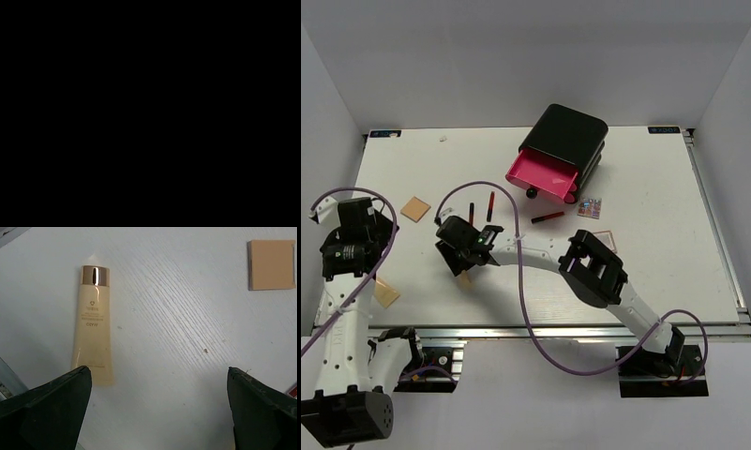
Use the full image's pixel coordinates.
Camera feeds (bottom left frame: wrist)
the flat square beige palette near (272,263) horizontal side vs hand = right
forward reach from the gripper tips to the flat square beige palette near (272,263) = 220 mm
